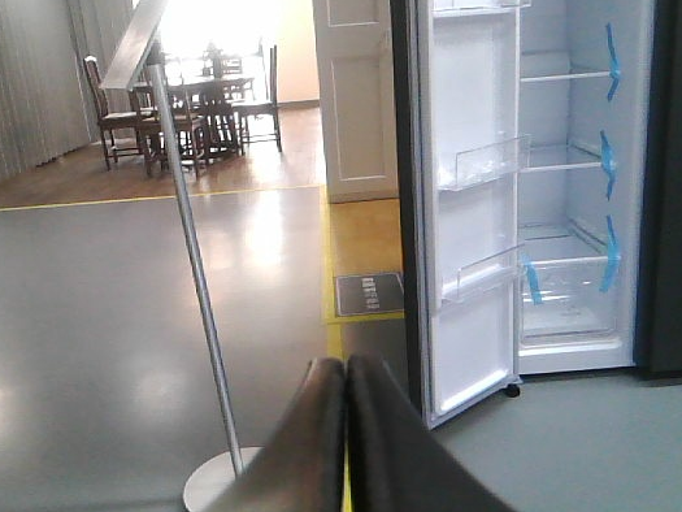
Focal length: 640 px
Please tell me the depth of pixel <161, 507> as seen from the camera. ~154.3 cm
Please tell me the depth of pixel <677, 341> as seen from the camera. ~178.7 cm
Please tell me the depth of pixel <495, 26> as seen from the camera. ~145.4 cm
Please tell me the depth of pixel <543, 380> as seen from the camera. ~189.2 cm
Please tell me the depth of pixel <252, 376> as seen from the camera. ~213.6 cm
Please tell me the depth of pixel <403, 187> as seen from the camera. ~145.8 cm
